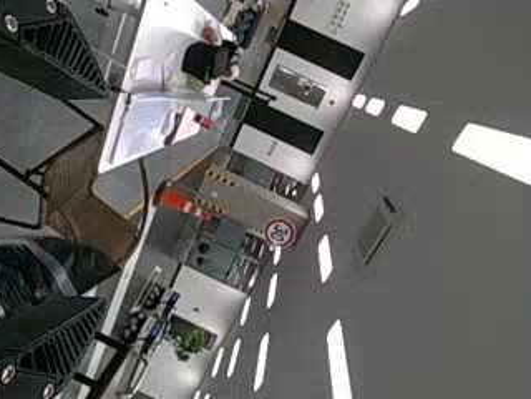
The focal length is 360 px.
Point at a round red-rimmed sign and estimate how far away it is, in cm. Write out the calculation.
Position in the image: (279, 230)
Edge pixels: (266, 232), (296, 232)
Span in pixels = 296 − 266 = 30 px
True span ≈ 43.5 cm
Distance = focal length × true span ÷ span in pixels = 360 × 43.5 ÷ 30 = 522.0 cm
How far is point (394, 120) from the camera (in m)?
5.301
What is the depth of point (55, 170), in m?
1.401
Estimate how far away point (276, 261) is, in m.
9.239
